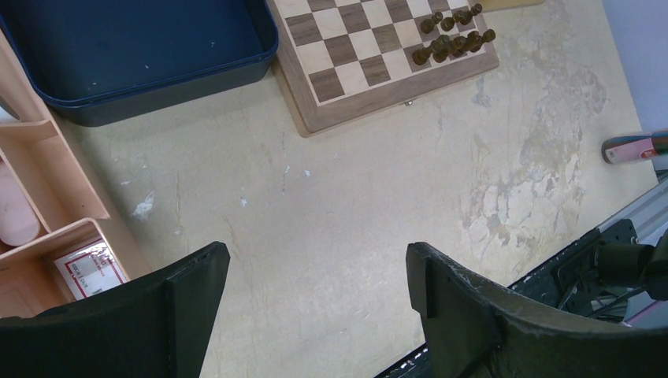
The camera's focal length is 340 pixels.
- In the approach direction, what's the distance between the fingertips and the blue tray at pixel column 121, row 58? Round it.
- About 0.20 metres
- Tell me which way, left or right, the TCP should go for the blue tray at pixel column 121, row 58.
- Left
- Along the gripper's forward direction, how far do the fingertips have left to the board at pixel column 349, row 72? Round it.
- About 0.25 metres
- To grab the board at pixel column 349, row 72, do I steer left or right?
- Right
